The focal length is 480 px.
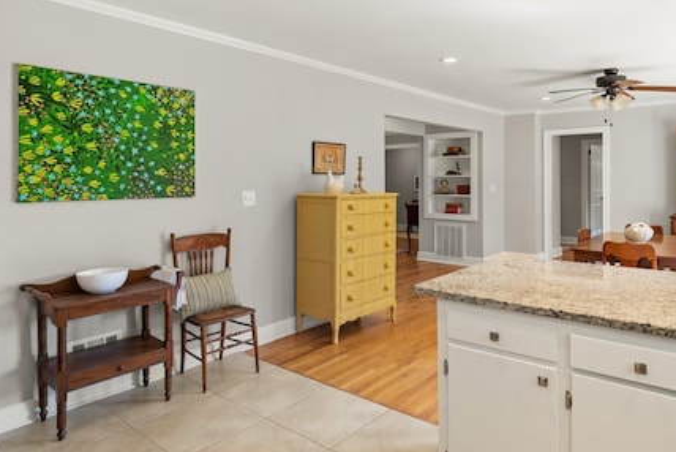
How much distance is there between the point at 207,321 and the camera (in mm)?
3221

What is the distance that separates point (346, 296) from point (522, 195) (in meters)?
4.32

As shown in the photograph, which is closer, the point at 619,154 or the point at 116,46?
the point at 116,46

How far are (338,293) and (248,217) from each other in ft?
3.02

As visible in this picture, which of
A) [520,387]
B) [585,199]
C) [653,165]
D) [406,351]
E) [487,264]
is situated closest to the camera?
[520,387]

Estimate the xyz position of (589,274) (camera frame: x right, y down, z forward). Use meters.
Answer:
(1.17, 0.22, 2.10)

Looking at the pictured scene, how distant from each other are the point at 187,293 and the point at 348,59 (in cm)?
226

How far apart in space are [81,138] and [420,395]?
2.51 meters

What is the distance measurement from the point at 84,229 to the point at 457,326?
2307mm

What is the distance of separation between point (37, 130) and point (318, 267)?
2071 millimetres

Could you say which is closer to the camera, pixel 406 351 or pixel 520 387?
pixel 520 387

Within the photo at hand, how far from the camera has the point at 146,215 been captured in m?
3.28

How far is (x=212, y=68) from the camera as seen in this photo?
3503mm

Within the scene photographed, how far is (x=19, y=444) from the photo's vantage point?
2706mm

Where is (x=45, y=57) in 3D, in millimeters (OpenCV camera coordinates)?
(-1608, -947, 2806)

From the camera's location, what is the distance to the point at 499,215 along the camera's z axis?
23.7ft

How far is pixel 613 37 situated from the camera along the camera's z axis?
3.16 meters

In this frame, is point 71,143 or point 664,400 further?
point 71,143

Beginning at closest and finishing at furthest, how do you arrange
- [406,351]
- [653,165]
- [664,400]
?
[664,400]
[406,351]
[653,165]

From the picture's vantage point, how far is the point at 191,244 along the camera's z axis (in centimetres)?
343

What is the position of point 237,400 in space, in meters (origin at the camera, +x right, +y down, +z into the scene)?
(-0.57, 1.03, 3.05)

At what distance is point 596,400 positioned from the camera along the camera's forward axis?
1.51 m

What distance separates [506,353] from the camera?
171cm
